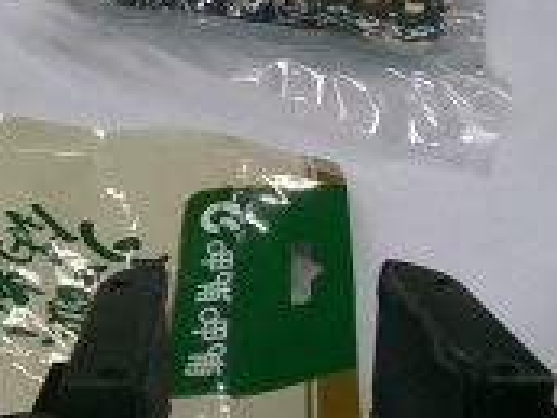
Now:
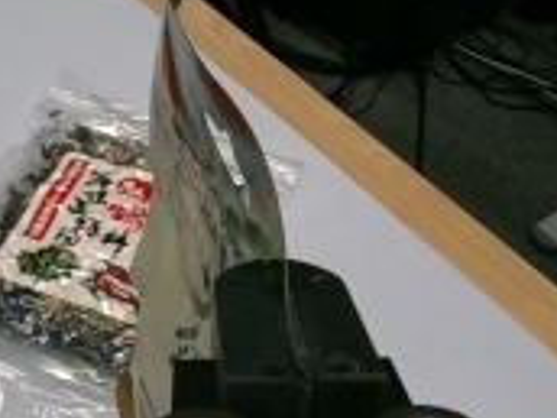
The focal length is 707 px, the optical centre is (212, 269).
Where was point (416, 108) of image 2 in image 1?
out of view
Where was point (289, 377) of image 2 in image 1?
on the gripper
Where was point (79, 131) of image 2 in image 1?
out of view
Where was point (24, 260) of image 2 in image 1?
out of view
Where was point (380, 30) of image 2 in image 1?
out of view
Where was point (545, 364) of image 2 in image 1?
out of view
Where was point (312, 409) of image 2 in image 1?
on the gripper
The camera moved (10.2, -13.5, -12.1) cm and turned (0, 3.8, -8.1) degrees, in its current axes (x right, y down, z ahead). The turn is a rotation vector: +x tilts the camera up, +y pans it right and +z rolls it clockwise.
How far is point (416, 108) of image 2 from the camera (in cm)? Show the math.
Same point in image 1: out of view, so can't triangulate
Estimated depth ≈ 177.2 cm
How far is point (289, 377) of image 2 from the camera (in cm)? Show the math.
Same point in image 1: it moves with the camera, so can't triangulate
Estimated depth ≈ 8.0 cm
